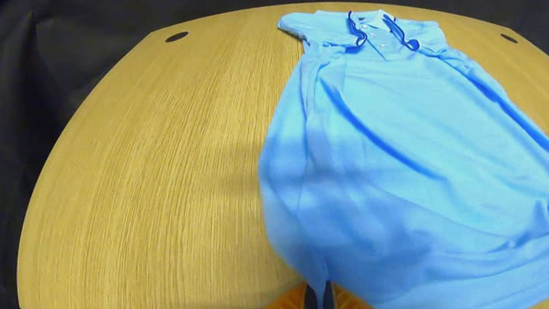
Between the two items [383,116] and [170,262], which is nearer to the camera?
[170,262]

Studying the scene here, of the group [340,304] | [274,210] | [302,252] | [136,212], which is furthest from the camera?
[136,212]

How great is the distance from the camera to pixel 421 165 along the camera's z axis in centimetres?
18.6

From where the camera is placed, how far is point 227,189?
21.8cm

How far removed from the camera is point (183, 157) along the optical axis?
25.4cm

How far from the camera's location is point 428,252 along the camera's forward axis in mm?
137

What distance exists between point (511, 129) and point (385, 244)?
22.2 centimetres

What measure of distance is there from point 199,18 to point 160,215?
2.110ft

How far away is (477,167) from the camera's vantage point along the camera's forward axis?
178 mm

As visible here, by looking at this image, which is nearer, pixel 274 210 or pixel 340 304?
pixel 340 304

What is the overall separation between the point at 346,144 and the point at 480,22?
0.730 m

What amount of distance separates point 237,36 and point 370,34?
0.249 m

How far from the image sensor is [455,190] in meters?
0.165

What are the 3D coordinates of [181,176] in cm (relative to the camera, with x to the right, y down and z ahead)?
(-9.1, 2.1, 23.8)

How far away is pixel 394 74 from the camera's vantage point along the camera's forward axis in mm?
286

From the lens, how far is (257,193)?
0.210 meters

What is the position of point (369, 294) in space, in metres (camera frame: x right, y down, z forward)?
(0.057, 0.099, 0.130)

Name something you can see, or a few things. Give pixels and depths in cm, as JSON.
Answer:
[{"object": "wooden table", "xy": [142, 211], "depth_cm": 21.8}, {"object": "light blue shirt", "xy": [415, 179], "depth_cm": 18.1}, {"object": "collar", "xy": [394, 30], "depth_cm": 39.0}]
